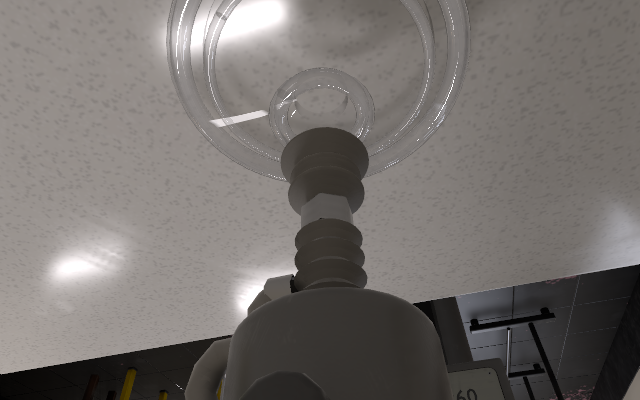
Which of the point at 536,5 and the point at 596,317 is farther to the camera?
the point at 596,317

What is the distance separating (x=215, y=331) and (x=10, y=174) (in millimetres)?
167

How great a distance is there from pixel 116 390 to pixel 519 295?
2286 millimetres

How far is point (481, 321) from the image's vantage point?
212.4 centimetres

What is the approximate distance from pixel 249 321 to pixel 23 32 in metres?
0.151

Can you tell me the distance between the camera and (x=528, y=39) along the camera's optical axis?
0.543 feet

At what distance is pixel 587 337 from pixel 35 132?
105.18 inches

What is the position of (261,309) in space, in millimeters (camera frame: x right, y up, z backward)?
(-10, -18, -74)

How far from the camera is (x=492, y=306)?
2029 mm

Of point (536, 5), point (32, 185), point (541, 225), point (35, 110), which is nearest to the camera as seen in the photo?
point (536, 5)

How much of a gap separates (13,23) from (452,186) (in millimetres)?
194

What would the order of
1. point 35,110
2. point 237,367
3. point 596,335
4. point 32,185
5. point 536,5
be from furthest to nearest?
point 596,335 → point 32,185 → point 35,110 → point 536,5 → point 237,367

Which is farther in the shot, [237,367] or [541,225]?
[541,225]

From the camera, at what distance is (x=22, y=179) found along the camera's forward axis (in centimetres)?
20.8

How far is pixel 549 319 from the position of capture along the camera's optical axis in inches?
79.05

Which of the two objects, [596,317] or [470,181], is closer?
[470,181]

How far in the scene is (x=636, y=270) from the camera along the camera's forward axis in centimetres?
185.6

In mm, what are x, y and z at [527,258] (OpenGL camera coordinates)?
(124, -35, -262)

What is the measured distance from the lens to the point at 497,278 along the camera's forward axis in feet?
0.907

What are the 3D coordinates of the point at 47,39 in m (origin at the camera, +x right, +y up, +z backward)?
(-0.100, 0.059, -0.161)

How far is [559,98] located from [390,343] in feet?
0.530

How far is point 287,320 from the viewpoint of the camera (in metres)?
0.069

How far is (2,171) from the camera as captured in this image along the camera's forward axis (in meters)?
0.204
